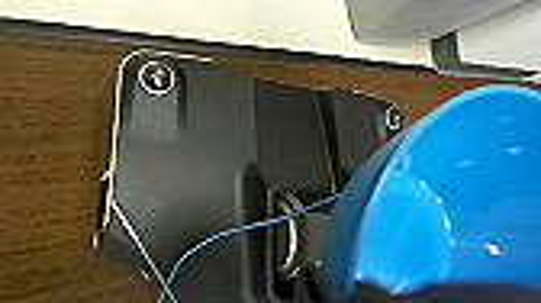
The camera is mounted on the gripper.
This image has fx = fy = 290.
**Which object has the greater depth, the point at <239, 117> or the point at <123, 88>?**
The more distant is the point at <239, 117>.

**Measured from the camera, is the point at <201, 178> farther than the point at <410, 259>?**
yes

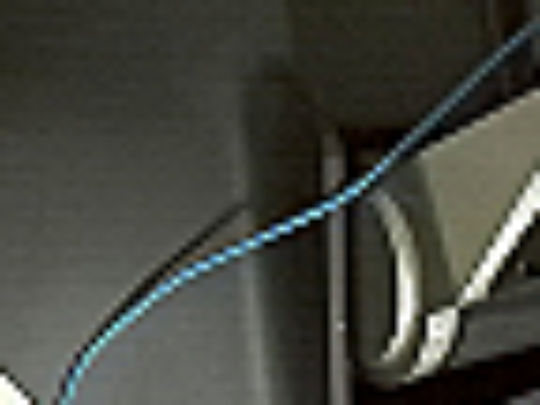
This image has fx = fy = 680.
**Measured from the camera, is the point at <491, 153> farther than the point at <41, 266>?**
no

